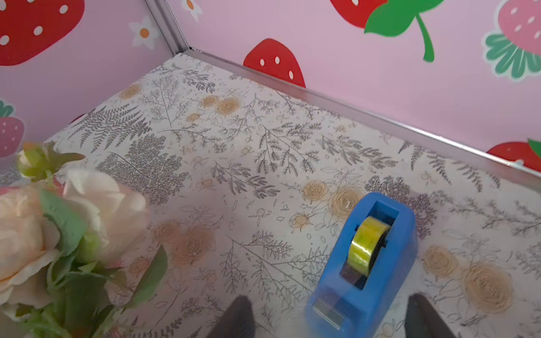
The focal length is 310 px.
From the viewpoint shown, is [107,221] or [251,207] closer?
[107,221]

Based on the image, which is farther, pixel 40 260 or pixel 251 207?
pixel 251 207

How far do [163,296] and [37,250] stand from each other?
0.144 metres

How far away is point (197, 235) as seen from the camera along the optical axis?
0.374 meters

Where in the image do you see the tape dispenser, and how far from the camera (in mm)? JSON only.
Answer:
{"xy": [391, 280], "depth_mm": 244}

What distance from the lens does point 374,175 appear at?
34.8 centimetres

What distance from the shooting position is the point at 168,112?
54.4 centimetres

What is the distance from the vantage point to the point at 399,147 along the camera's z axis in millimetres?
360

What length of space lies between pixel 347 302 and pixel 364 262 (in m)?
0.031

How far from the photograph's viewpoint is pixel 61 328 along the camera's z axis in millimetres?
214

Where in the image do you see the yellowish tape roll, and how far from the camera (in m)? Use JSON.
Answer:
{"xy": [366, 245], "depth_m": 0.239}

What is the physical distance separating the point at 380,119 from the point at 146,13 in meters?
0.530

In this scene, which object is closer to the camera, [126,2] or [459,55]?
[459,55]

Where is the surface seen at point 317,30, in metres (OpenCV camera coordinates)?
(0.065, -0.178, 0.411)

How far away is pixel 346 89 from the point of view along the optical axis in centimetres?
44.2

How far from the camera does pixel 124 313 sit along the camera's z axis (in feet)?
1.125

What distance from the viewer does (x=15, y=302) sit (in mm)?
214

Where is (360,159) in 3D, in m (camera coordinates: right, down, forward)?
(0.111, -0.011, 0.368)
